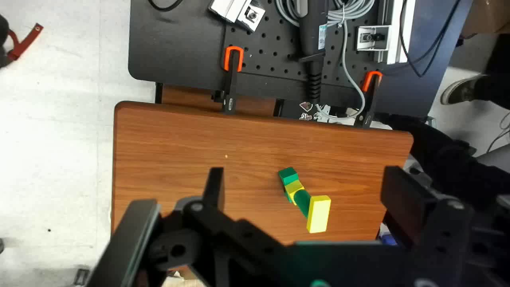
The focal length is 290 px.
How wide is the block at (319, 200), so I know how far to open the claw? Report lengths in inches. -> 1.3 in
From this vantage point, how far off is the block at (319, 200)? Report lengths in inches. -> 18.3 in
